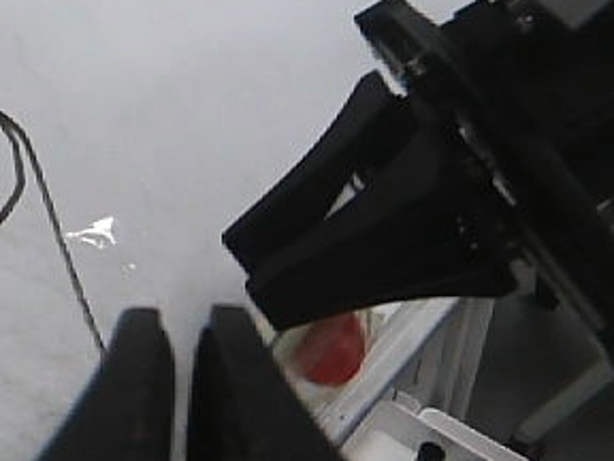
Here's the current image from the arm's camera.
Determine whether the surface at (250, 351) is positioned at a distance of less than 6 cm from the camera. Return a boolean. False
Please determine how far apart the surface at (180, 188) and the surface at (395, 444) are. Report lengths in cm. 32.3 cm.
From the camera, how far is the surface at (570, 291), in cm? 28.5 cm.
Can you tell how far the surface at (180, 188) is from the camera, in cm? 42.4 cm.
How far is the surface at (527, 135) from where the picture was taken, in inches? 11.4 in.
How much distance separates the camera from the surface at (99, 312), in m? 0.374 m.
